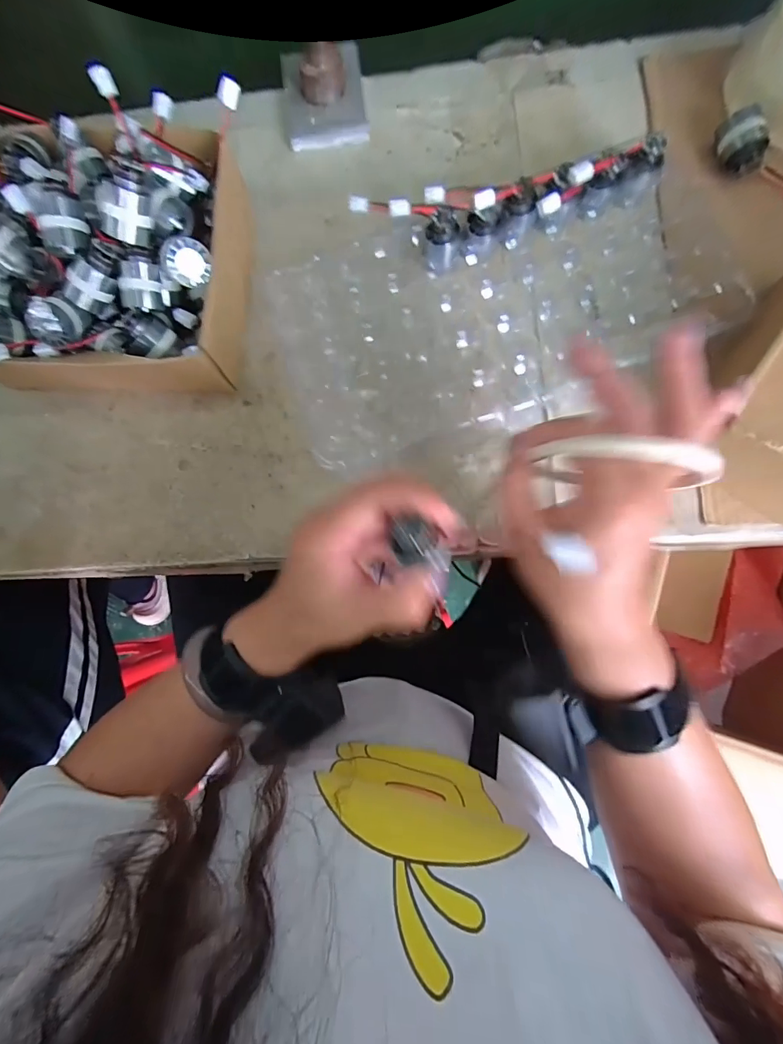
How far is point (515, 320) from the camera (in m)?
0.329
